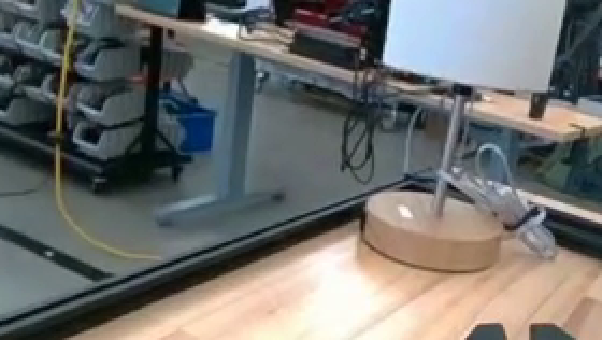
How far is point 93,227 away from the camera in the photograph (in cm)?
277.3

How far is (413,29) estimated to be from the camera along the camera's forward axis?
0.60 metres

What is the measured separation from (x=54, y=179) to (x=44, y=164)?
18.4cm

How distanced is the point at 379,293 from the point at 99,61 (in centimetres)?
262.4

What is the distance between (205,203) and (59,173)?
614 mm

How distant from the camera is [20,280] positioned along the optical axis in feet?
7.64

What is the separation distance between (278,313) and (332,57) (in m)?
1.93

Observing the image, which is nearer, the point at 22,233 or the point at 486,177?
the point at 486,177

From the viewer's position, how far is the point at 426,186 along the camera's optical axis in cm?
81.5

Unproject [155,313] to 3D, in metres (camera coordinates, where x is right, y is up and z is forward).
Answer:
(-0.096, -0.098, 0.500)

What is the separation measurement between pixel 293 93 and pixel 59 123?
2.31m

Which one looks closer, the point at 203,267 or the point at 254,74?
the point at 203,267

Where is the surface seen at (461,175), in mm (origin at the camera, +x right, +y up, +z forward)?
(163, -5, 699)

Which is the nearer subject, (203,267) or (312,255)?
(203,267)

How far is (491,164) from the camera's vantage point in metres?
0.70

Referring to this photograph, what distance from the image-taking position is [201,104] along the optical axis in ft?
12.32

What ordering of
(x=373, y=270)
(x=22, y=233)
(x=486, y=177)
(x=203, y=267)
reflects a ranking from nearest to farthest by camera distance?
(x=203, y=267), (x=373, y=270), (x=486, y=177), (x=22, y=233)

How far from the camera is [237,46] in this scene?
8.074 ft

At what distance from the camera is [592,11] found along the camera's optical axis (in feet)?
9.68

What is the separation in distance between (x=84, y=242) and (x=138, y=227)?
0.24 metres

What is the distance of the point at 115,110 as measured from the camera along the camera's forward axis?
3.08 meters

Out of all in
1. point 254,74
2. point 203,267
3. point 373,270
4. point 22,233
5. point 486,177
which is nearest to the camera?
point 203,267

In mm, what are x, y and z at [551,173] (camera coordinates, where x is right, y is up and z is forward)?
(1116, -6, 2991)
